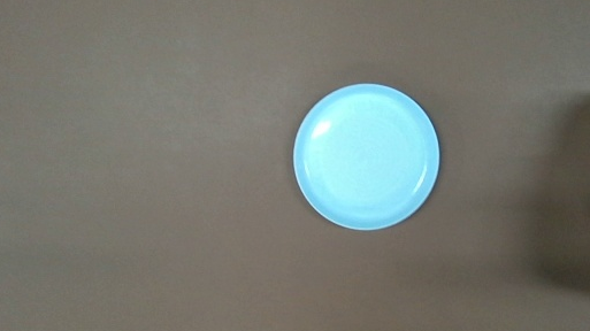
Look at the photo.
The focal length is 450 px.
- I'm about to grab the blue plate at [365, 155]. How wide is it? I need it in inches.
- Somewhere near 7.3 in.
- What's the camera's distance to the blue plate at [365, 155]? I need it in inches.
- 23.0 in from the camera.
